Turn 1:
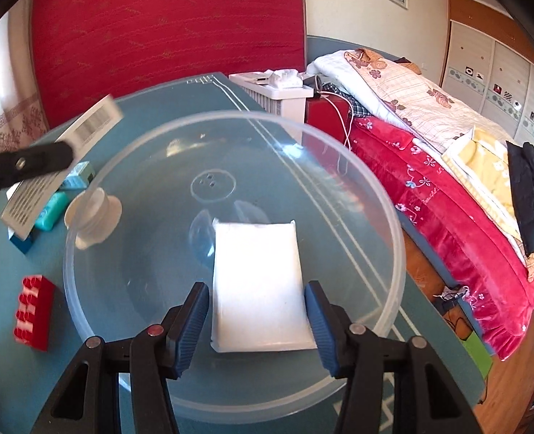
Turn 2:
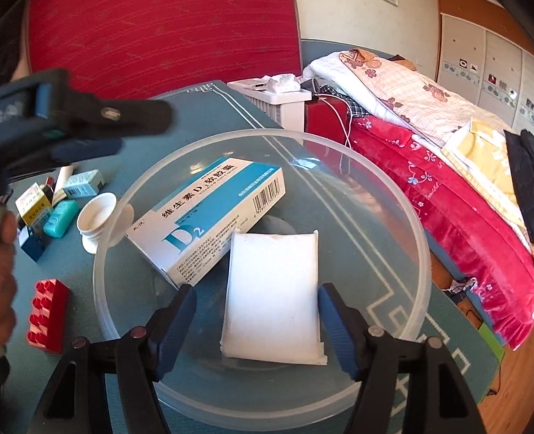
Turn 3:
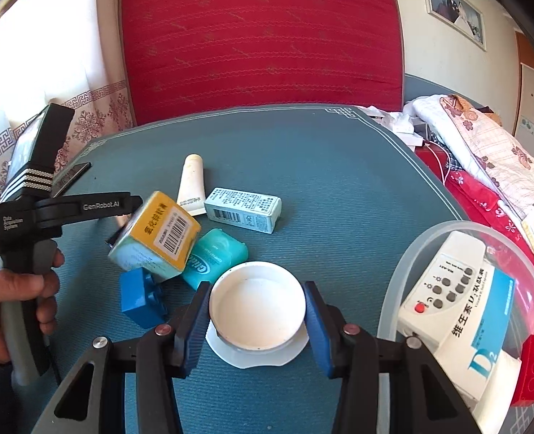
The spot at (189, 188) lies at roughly 22.0 centimeters from the camera.
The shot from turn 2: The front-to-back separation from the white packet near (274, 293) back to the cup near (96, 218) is 5.4 centimeters.
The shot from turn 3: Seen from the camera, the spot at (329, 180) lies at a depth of 24.9 centimeters.
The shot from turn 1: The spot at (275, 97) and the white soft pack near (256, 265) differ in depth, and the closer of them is the white soft pack near (256, 265).
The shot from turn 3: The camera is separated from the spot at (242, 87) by 103.2 centimeters.
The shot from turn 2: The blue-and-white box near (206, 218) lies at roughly 13.5 centimeters from the camera.
